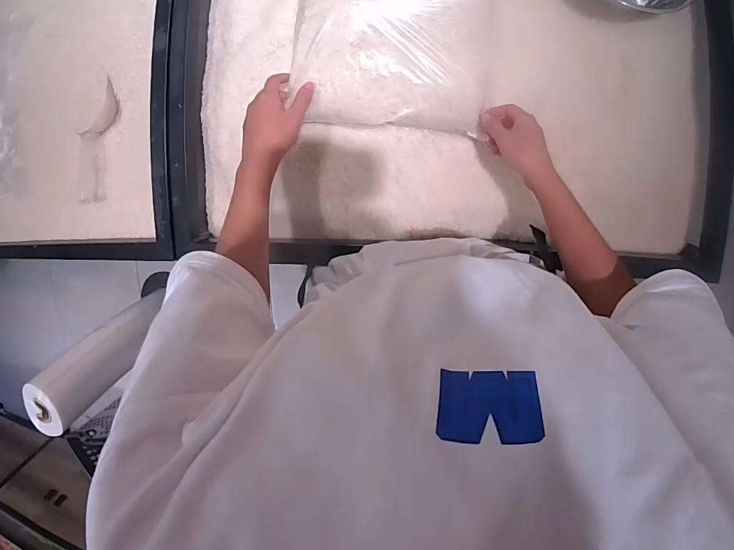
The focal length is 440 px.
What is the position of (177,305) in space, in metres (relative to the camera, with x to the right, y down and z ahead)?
(-0.125, 0.019, 0.268)

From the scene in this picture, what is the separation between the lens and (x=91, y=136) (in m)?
0.592

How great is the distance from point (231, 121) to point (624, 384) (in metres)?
0.557

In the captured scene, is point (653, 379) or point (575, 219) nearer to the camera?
point (653, 379)

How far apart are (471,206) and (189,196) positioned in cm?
39.5

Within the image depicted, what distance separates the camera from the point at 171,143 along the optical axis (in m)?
0.544

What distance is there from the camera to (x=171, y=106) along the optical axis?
528mm

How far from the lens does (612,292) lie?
0.372 metres

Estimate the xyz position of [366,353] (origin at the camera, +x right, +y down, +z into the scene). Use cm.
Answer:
(-0.1, 4.3, 23.6)

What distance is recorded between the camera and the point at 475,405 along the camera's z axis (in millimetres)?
203

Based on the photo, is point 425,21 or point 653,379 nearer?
point 653,379

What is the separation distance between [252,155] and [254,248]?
0.334 ft

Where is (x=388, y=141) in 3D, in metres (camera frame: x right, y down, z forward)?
(0.026, -0.172, 0.544)

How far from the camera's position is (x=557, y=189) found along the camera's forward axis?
0.433m

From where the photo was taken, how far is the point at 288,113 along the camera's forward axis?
461 millimetres

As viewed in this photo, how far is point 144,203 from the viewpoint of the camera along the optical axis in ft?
2.044

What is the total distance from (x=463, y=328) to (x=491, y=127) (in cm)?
32.6

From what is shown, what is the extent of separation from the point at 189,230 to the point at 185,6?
325mm

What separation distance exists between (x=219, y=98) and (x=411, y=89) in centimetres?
27.0

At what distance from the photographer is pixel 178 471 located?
167 millimetres
